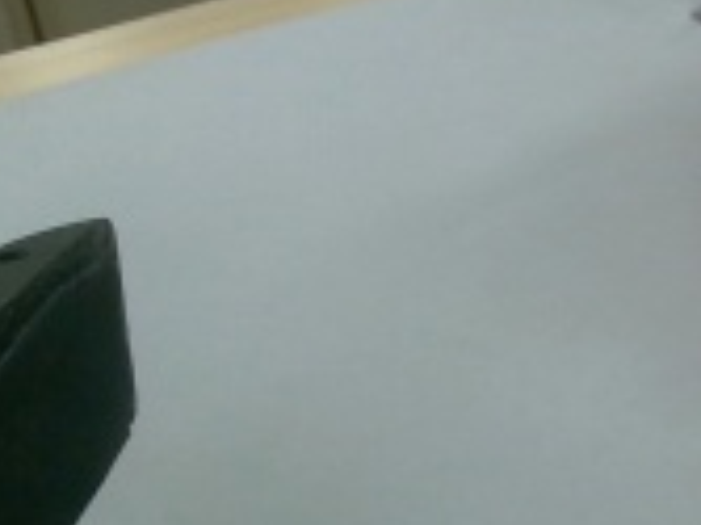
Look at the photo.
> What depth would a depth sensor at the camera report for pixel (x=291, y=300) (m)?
Approx. 0.276 m
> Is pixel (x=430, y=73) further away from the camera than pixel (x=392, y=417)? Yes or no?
Yes
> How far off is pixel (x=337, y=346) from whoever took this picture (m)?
Approx. 0.257 m
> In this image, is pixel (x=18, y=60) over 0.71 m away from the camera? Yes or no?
No
